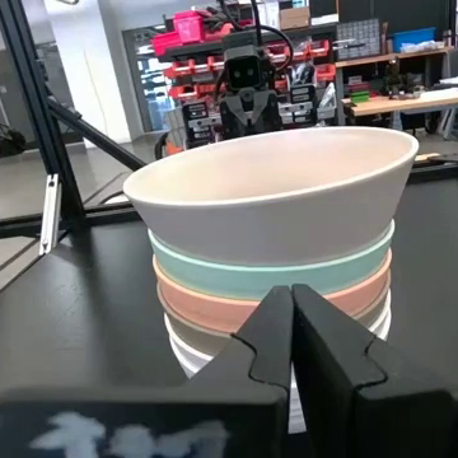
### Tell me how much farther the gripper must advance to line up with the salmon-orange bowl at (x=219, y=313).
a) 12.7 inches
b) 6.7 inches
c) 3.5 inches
c

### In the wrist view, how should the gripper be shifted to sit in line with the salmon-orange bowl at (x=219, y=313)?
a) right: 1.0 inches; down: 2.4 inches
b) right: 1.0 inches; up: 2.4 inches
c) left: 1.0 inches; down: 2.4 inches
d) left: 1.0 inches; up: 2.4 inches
c

